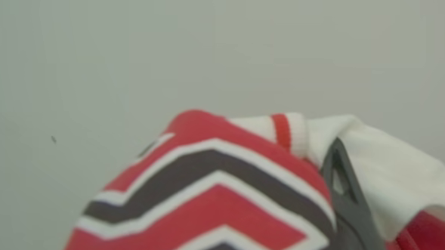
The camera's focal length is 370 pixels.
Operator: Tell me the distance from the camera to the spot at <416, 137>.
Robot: Around 42.3 cm
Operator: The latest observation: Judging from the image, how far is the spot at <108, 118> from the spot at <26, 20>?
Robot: Around 11.6 cm
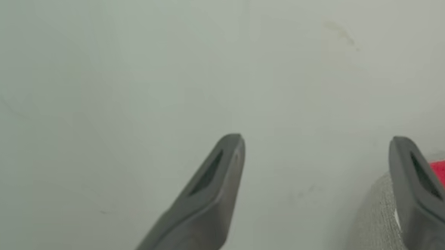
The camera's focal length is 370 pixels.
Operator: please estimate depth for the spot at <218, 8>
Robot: Around 43.1 cm
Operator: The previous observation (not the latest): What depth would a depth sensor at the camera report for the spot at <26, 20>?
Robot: Around 40.0 cm
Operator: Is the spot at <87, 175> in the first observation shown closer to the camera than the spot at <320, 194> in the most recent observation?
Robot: Yes
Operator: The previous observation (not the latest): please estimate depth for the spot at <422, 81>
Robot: Around 40.5 cm
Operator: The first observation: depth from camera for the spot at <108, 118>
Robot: Around 42.4 cm
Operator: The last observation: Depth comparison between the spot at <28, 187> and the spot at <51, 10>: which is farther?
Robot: The spot at <28, 187>
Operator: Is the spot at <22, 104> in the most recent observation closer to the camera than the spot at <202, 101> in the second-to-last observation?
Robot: No
